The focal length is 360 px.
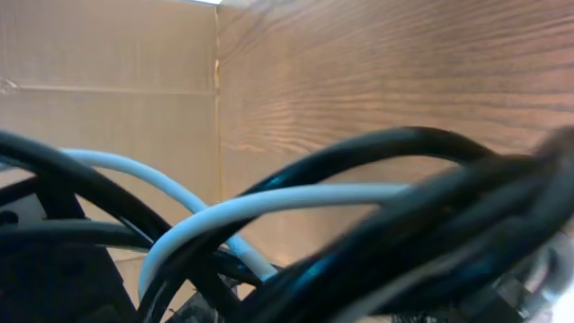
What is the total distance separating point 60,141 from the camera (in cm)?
76.5

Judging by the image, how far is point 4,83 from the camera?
2.363ft

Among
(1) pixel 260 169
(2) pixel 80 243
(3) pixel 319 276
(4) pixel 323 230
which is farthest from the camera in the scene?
(1) pixel 260 169

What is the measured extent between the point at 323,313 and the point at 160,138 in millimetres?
832

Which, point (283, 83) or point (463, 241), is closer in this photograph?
point (463, 241)

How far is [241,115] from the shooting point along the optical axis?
758 mm

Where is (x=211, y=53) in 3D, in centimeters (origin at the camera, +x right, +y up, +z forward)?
(-18.4, 26.2, 89.2)

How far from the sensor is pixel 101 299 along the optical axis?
0.123 metres

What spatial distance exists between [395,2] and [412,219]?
1.051ft

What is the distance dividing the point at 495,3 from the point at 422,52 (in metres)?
0.071

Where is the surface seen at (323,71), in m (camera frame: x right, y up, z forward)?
(0.047, 0.115, 0.465)

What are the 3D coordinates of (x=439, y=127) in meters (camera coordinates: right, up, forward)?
(0.130, 0.029, 0.302)

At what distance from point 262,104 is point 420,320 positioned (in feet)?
1.958

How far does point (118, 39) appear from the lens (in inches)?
31.39

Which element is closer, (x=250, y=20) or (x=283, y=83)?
(x=283, y=83)

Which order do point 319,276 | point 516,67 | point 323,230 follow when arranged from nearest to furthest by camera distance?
1. point 319,276
2. point 516,67
3. point 323,230

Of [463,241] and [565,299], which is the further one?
[565,299]

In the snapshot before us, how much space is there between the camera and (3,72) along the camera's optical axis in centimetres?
71.8

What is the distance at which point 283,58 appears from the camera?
569 mm

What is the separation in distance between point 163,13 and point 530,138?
2.671 feet

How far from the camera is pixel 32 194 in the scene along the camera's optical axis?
0.404ft

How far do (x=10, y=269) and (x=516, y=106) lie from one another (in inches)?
11.04

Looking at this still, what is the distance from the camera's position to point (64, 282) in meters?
0.107
